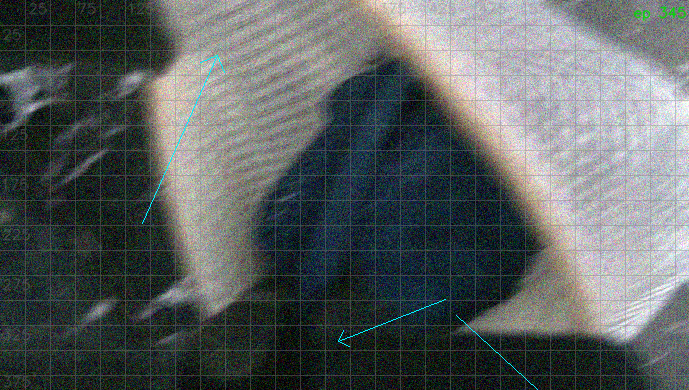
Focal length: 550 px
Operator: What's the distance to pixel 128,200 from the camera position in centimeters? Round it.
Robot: About 27cm
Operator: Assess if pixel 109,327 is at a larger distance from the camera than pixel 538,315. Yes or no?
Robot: Yes
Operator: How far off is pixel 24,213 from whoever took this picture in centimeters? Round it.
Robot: About 28cm
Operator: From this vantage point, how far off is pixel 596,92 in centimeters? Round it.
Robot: About 13cm
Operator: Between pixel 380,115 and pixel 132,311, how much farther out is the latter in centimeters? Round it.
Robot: About 15cm
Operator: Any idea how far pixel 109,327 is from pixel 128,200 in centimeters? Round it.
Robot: About 7cm
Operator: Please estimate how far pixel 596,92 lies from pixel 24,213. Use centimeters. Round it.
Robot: About 28cm
